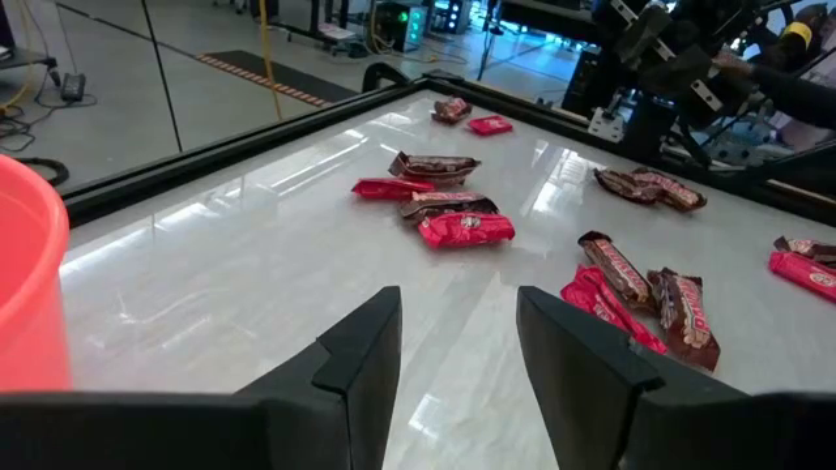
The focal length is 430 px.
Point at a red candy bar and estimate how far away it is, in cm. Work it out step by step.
Location: (463, 229)
Endpoints: (465, 212), (467, 245)
Apparent size = √((467 - 465)² + (245 - 212)²) = 33 px
Physical size ≈ 2.9 cm
Depth = focal length · physical size / apparent size = 430 · 2.9 / 33 = 37.8 cm
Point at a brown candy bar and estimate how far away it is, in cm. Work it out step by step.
Location: (677, 289)
Endpoints: (662, 326), (704, 314)
Apparent size = √((704 - 662)² + (326 - 314)²) = 44 px
Physical size ≈ 3.1 cm
Depth = focal length · physical size / apparent size = 430 · 3.1 / 44 = 30.3 cm
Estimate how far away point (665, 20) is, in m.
0.439
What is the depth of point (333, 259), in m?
0.314
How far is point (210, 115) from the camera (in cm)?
258.5
